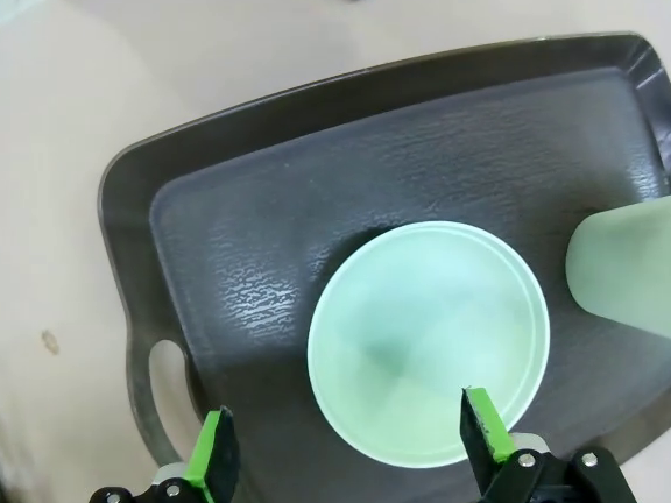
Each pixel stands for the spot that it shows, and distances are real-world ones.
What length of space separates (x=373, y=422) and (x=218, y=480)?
11.7 cm

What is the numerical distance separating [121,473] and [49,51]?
0.26 m

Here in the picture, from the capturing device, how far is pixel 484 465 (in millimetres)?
103

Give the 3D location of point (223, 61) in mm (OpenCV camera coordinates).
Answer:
(-62, -107, 214)

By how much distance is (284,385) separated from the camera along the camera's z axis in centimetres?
22.1

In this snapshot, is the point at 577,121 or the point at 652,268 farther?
the point at 577,121

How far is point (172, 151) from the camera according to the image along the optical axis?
0.656ft

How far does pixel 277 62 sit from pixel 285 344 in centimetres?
15.6

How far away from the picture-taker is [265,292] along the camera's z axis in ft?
0.71

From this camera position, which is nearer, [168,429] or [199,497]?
[199,497]

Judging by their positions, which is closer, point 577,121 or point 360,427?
point 360,427

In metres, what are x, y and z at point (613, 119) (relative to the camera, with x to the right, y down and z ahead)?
(0.215, -0.102, 0.266)

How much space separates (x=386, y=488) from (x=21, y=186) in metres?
0.28

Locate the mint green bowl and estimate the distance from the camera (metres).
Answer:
(428, 338), 0.216 metres

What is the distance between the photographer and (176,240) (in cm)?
20.6

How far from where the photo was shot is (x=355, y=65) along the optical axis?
22.9 cm

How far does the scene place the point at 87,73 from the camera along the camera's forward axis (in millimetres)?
198

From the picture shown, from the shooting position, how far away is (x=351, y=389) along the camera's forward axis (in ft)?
0.67
